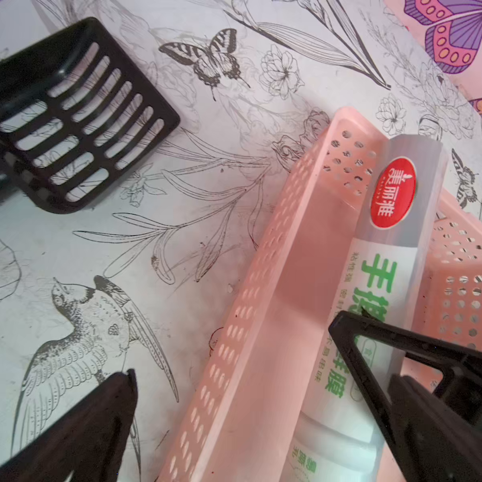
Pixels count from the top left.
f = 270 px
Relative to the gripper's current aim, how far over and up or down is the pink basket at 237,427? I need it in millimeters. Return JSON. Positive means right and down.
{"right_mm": -21, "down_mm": 141}
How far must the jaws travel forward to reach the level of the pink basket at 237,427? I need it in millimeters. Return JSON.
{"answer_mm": 68}
